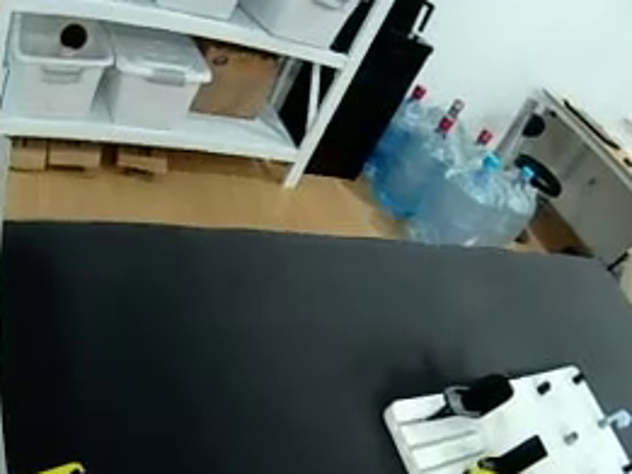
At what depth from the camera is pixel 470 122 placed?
2.660m

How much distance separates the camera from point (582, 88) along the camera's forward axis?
2762 millimetres

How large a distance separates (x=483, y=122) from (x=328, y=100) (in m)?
1.289

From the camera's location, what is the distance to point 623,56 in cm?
268.0

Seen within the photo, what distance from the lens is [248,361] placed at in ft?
1.123

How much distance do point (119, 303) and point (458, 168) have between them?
5.732ft

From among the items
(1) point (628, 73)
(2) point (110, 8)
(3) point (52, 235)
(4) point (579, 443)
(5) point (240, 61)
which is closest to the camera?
(3) point (52, 235)

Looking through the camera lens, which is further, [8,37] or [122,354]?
[8,37]

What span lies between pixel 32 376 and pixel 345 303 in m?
0.261

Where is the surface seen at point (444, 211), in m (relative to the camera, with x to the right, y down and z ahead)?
(0.491, -0.102, 1.910)

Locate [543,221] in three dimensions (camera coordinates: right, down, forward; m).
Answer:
(1.432, -0.124, 2.988)

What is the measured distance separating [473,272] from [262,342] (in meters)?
0.313

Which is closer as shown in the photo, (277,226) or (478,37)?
(277,226)

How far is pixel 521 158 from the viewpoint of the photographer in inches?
98.23

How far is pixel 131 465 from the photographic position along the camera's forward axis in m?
0.247

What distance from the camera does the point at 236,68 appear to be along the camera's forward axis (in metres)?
1.721

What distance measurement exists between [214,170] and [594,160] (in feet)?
7.820

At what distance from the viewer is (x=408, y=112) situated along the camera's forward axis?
210.5cm

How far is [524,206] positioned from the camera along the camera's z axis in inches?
77.42

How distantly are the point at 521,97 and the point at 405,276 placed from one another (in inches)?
100.68

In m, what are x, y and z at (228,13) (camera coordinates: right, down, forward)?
(-0.249, -0.684, 1.426)

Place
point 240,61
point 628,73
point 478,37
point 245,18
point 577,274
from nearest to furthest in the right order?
point 577,274, point 245,18, point 240,61, point 478,37, point 628,73

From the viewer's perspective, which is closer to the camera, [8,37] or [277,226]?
[8,37]
